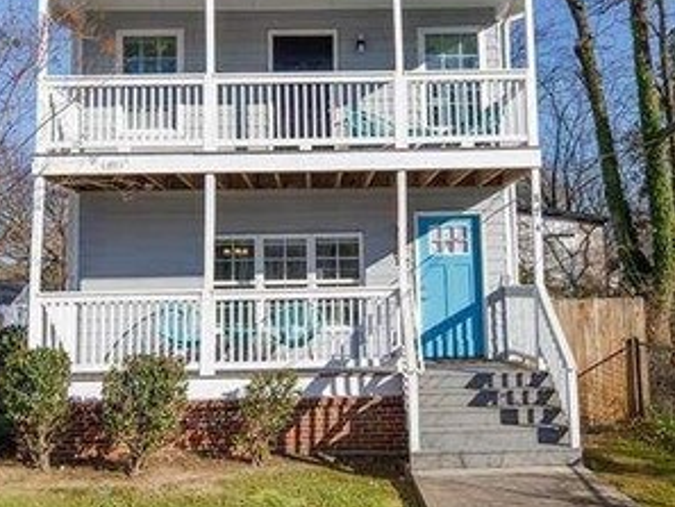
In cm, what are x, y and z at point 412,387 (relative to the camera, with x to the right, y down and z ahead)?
(89, 160, 1087)

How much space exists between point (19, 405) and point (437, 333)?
641 centimetres

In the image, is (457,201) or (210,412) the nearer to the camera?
(210,412)

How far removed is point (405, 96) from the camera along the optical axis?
12.5 metres

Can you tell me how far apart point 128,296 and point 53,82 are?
3.23 metres

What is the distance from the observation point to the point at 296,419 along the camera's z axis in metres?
11.7

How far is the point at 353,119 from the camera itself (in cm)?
1316

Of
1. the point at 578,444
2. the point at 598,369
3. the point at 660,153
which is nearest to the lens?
the point at 578,444

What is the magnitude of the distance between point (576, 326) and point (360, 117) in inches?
193

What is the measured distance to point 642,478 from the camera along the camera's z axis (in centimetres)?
1015

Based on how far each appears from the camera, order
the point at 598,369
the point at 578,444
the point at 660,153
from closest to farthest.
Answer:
the point at 578,444 → the point at 598,369 → the point at 660,153

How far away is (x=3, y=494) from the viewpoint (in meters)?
9.38

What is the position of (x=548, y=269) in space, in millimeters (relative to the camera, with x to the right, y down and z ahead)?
(6462, 453, 27760)

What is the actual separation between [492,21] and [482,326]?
501 centimetres

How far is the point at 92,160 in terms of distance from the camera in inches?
474

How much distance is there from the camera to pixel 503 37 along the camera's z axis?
587 inches

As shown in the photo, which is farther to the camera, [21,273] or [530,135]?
[21,273]

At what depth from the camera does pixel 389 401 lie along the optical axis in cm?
1172

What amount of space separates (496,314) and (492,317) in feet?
0.42

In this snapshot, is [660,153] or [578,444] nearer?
[578,444]

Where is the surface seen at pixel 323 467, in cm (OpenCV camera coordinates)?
(-18, 256, 1091)

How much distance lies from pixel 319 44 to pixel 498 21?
120 inches

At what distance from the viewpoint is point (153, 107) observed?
12527 millimetres
